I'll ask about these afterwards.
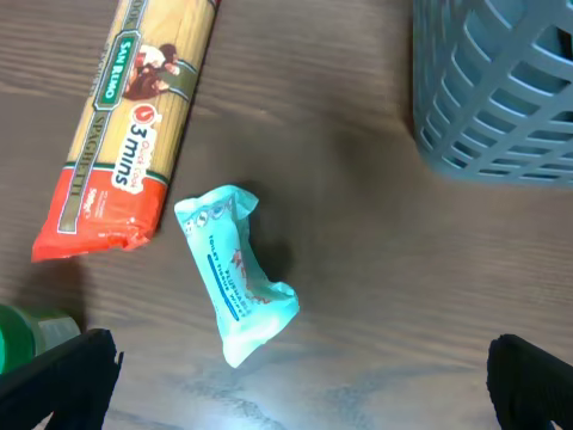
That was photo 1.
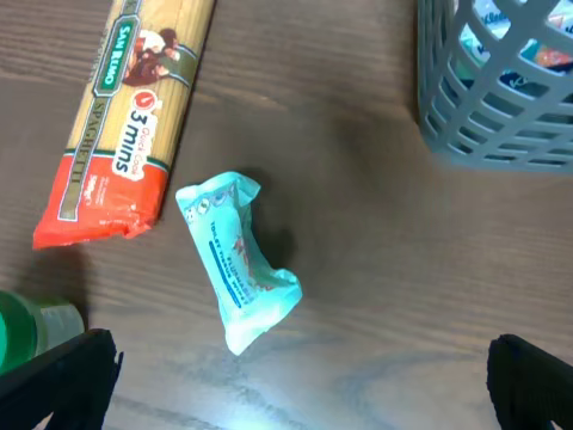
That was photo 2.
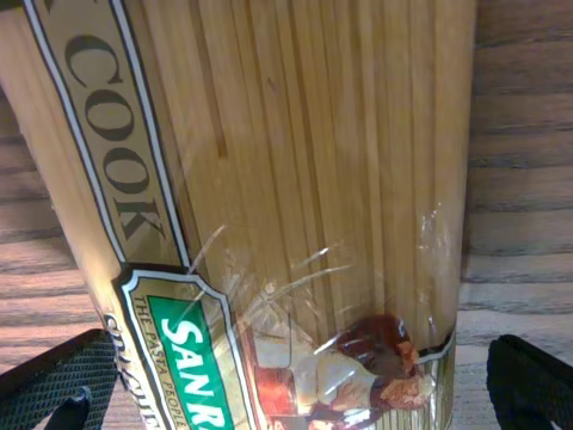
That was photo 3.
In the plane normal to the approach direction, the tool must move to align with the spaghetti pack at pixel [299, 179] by 0.1 centimeters right and 4.8 centimeters up.
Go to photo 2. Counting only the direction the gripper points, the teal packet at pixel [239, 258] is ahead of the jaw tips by 14.1 centimeters.
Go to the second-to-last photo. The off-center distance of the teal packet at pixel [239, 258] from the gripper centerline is 3.9 centimeters left.
